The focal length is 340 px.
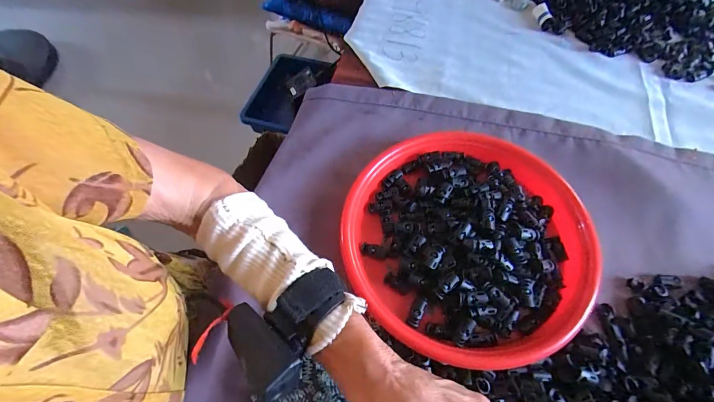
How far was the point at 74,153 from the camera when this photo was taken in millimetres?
187

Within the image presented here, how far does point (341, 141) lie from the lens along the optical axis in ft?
1.508

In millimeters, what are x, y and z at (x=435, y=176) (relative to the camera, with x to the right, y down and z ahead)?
(92, -28, 403)

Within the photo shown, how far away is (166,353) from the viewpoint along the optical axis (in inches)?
9.43

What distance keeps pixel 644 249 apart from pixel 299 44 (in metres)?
0.952

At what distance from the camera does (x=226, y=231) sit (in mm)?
270

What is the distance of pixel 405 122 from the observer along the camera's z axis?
1.544ft

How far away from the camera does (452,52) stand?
1.737 feet

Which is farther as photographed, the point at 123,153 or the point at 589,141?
the point at 589,141

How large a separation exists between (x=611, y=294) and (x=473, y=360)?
16.9 cm

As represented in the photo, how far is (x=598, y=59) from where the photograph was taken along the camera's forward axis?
1.673ft

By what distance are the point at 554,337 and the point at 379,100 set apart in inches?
13.61

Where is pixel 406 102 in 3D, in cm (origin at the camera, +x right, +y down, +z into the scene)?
(6.9, -13.7, 47.7)

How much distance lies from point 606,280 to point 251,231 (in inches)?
14.18

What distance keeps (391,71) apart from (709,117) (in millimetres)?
423

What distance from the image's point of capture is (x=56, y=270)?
16.8 cm

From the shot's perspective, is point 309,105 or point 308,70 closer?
point 309,105

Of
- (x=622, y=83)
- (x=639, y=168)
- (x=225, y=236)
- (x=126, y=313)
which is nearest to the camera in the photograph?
(x=126, y=313)

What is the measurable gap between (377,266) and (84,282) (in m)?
0.251

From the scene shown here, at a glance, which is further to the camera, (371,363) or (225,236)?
(225,236)

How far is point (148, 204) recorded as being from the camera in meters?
0.242

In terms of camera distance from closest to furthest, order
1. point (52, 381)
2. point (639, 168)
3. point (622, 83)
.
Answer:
1. point (52, 381)
2. point (639, 168)
3. point (622, 83)

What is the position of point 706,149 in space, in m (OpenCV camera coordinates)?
(0.432, -0.064, 0.427)
